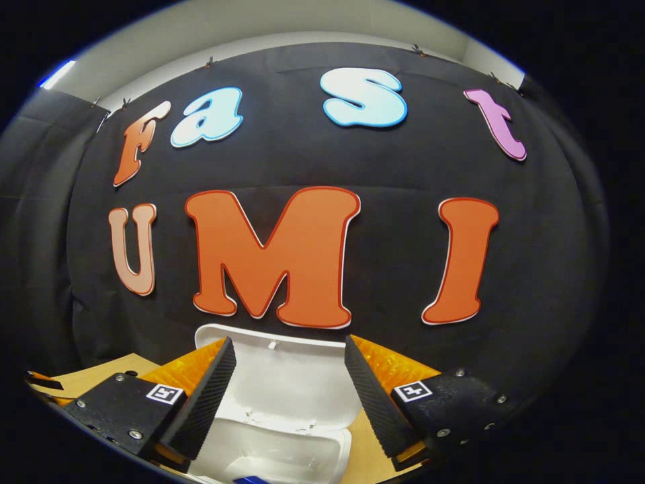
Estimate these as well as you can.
The photo places the spot at pixel column 390, row 250 at a depth of 14.5 inches.
From where the picture was taken, the spot at pixel column 452, row 273 is about 14.2 inches away.
The spot at pixel column 109, row 298 sits 18.4 inches from the camera.
The camera sees the spot at pixel column 267, row 113 at a depth of 14.4 inches.
